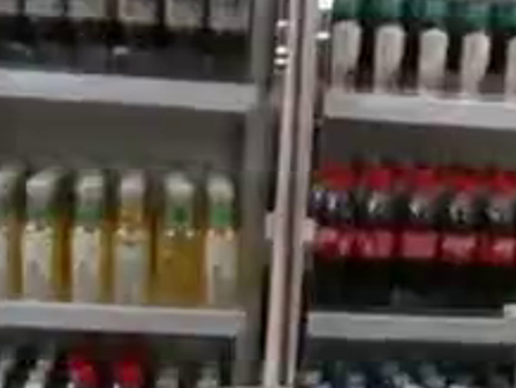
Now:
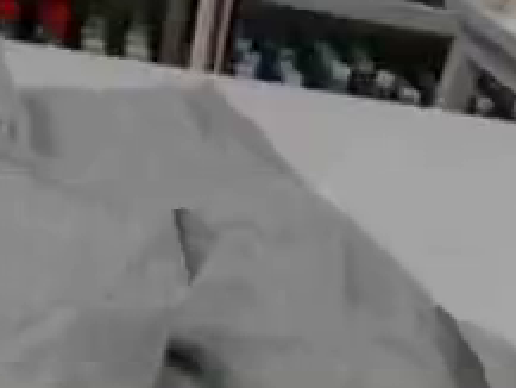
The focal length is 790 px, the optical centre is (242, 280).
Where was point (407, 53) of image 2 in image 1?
[476, 358]
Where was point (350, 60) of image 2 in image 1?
[421, 378]
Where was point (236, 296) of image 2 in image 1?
out of view
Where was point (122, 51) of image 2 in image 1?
out of view
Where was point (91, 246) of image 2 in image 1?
out of view
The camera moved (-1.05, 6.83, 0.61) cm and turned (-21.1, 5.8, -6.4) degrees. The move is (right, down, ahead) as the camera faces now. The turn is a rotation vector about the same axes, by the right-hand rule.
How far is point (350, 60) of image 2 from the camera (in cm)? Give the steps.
Same point in image 1: (421, 378)
Lens distortion: small
With the camera's turn undone = (421, 378) rotated by (21.1, -5.8, 6.4) degrees = (345, 99)
Parallax in y = 99 - 60 = 39 px
Pixels from centre = 99 - 280 = -181 px
Depth = (focal length * move down - pixels from centre * move ahead) / parallax = (790 * 6.83 - (-181) * 0.61) / 39 = (5395.7 - (-110.41)) / 39 = 5506.11 / 39 = 141.2 cm
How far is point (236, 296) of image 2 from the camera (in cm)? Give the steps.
Same point in image 1: out of view, so can't triangulate
Estimated depth ≈ 31.2 cm
